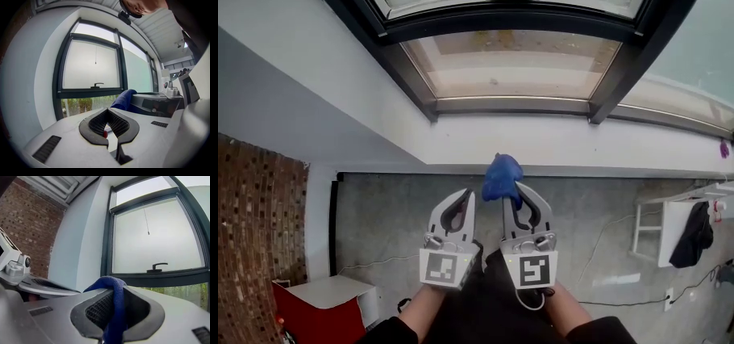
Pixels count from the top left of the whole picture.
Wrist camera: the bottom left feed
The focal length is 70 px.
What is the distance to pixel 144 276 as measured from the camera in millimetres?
493

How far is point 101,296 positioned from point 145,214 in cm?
82.2

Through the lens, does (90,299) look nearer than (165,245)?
Yes

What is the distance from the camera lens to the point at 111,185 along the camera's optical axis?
95.8 centimetres

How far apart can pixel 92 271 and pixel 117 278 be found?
0.222 meters

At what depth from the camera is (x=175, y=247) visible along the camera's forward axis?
1.308ft

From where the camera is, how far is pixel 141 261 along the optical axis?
57.1cm

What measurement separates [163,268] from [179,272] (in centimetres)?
11.9

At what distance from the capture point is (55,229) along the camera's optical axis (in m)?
1.412

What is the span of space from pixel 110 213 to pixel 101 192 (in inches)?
15.12

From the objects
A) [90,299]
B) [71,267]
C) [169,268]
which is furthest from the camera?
[71,267]

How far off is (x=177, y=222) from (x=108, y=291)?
749mm

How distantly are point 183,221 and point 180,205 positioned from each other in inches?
7.35

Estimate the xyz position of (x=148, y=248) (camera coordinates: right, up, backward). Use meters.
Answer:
(0.364, 0.092, -0.543)

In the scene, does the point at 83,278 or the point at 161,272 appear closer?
the point at 161,272

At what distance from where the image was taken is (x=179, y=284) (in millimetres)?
333

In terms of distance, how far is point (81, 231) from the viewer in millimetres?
642

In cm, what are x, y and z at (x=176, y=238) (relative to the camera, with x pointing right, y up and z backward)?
(55.0, 15.5, -39.7)

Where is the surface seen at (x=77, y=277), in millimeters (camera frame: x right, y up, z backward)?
(-206, -129, -545)

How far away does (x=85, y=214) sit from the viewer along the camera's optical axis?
692mm

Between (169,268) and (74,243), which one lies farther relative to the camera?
(74,243)

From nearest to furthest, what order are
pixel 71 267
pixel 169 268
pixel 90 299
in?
pixel 90 299
pixel 169 268
pixel 71 267

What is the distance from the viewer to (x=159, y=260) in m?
0.476
